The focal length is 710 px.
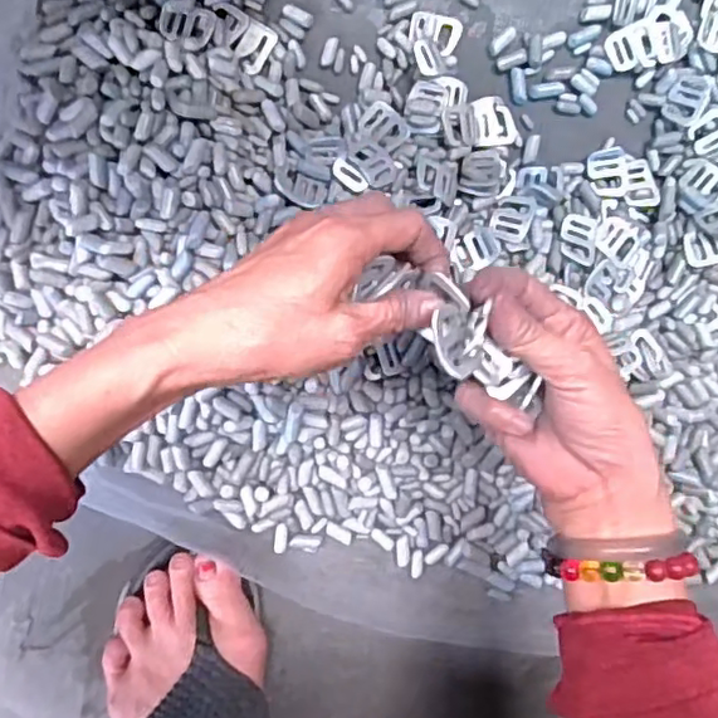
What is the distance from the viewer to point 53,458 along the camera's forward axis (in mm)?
263

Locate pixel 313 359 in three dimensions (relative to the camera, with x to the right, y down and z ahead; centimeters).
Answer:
(-1.8, 0.0, 28.4)

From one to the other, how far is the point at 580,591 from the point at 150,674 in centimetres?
26.6

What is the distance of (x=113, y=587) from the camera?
47.7 cm

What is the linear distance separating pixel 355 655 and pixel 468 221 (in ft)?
0.986

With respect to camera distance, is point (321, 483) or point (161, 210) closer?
point (161, 210)

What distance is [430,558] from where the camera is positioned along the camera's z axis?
1.614 ft

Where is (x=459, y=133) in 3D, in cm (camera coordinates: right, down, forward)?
(6.5, -14.6, 45.2)

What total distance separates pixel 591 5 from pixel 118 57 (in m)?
0.309

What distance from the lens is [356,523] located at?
0.483 meters

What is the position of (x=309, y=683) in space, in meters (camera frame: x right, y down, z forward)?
(-0.032, 0.215, 0.495)

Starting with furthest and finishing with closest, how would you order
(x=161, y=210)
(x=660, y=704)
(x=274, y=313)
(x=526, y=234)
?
(x=526, y=234) → (x=161, y=210) → (x=660, y=704) → (x=274, y=313)

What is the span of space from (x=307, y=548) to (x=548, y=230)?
26.4 centimetres

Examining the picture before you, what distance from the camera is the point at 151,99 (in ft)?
1.376

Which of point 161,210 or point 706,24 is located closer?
point 161,210

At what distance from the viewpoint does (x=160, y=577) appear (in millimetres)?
462

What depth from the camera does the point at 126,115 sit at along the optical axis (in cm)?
41.7

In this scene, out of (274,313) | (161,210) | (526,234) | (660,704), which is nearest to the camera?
(274,313)

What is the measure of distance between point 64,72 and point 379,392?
27.4 centimetres

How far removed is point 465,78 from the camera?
1.513ft

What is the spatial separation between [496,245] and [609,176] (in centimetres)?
9.7

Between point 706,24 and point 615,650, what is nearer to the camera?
point 615,650

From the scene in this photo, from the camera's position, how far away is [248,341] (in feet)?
0.898
